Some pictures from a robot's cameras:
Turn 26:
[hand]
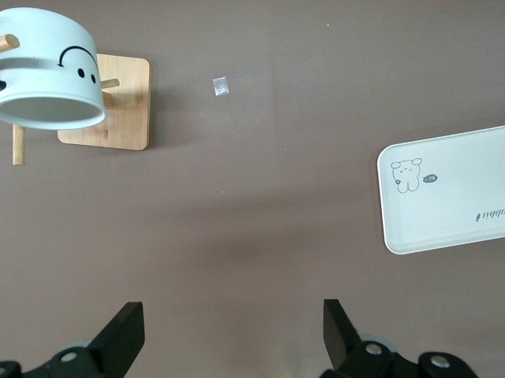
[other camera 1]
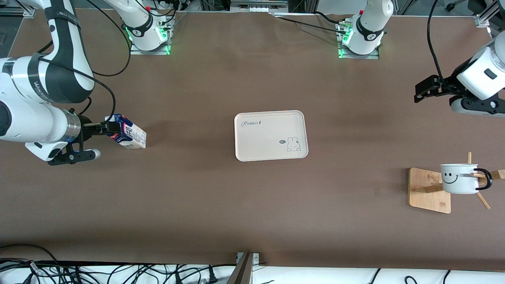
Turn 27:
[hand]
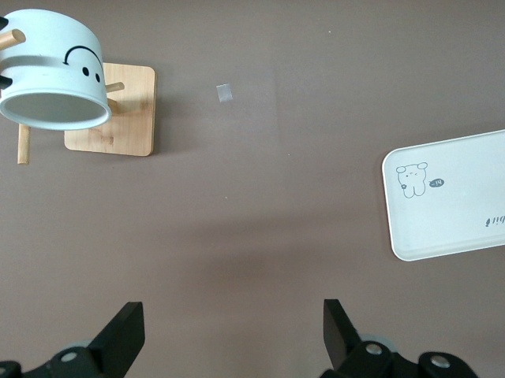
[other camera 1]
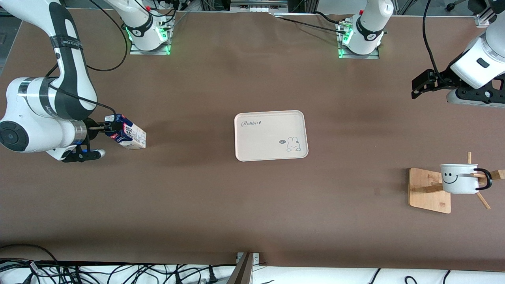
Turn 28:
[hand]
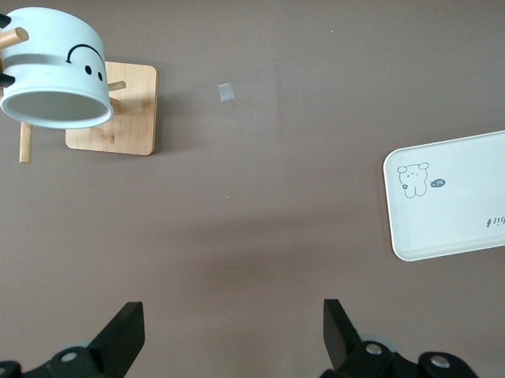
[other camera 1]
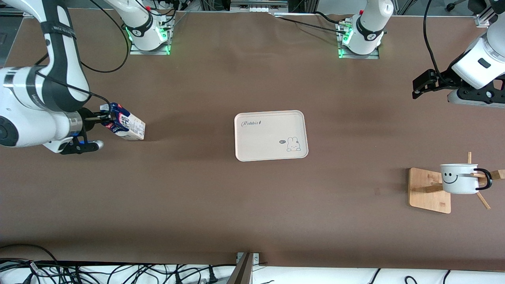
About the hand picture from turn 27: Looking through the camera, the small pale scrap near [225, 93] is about 555 millimetres away.
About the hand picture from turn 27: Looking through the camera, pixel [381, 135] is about 564 millimetres away.
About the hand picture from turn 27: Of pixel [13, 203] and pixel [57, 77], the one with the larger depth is pixel [13, 203].
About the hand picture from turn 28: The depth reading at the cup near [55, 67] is 272 millimetres.
